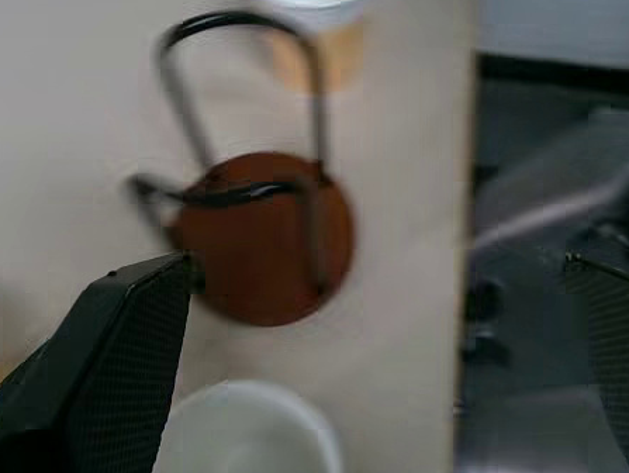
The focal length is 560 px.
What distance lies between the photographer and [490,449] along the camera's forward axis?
46.3cm

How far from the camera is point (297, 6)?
11.82 inches

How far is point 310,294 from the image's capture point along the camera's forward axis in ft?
0.992

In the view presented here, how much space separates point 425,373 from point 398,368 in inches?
0.55

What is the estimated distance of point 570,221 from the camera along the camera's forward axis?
536 millimetres

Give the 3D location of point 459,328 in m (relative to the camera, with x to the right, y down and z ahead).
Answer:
(0.078, 0.050, 0.300)

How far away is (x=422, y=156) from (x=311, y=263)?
9.9cm

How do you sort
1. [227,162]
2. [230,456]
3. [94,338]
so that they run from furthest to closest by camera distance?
[227,162]
[230,456]
[94,338]

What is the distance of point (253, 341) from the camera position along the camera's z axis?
299 mm

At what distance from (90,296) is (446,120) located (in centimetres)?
30.9

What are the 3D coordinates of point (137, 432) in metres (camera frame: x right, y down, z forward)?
(-0.024, 0.027, 0.076)

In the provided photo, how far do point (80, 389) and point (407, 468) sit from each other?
0.240 meters

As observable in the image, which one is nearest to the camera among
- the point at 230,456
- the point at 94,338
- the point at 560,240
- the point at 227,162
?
the point at 94,338

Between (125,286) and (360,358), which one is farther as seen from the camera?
(360,358)

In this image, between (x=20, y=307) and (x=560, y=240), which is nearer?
(x=20, y=307)

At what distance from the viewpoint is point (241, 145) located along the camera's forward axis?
13.63 inches

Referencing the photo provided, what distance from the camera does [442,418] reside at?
0.279 meters

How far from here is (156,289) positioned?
83 millimetres

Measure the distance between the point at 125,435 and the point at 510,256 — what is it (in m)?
0.604

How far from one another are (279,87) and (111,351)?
31.6cm

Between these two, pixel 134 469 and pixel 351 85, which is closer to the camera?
pixel 134 469

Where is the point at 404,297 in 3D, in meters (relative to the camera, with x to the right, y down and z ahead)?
(0.049, 0.034, 0.305)

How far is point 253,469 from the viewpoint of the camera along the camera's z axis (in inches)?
10.35
